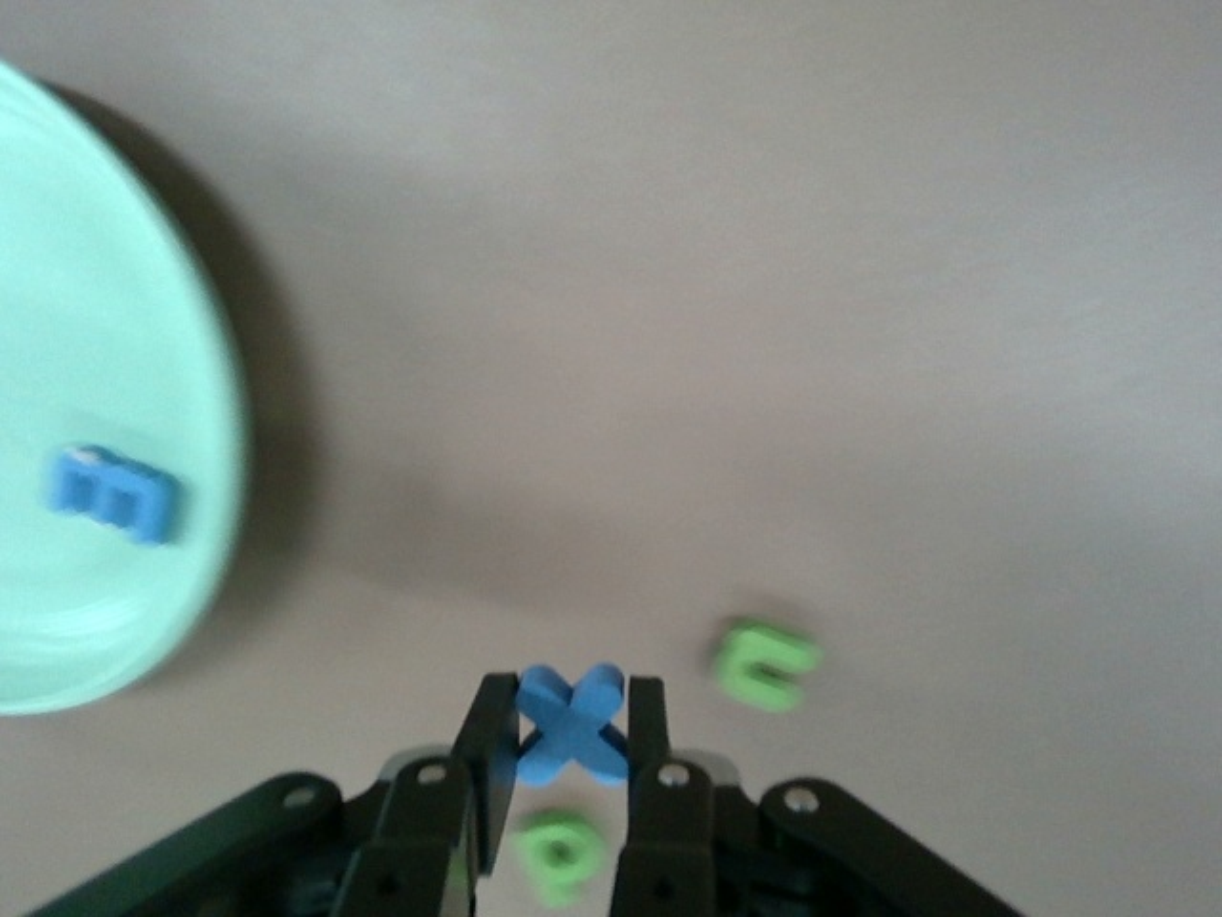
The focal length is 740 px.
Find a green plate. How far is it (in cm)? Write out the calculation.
Position in the image: (117, 348)
Edge pixels: (123, 163), (123, 686)
Span in the image = 686 - 163 = 523 px
Real span ≈ 15.1 cm
Distance from the camera = focal length × real span / span in the image = 740 × 15.1 / 523 = 21.4 cm
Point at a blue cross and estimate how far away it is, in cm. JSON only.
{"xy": [575, 730], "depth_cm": 14.7}
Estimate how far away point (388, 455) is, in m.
0.22
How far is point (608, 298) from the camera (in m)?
0.21
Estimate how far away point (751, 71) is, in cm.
18.8
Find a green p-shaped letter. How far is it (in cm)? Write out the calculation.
Position in the image: (760, 658)
Edge pixels: (746, 701), (782, 629)
Span in the image = √((782 - 746)² + (701 - 629)²) = 80 px
Real span ≈ 2.5 cm
Distance from the camera = focal length × real span / span in the image = 740 × 2.5 / 80 = 23.1 cm
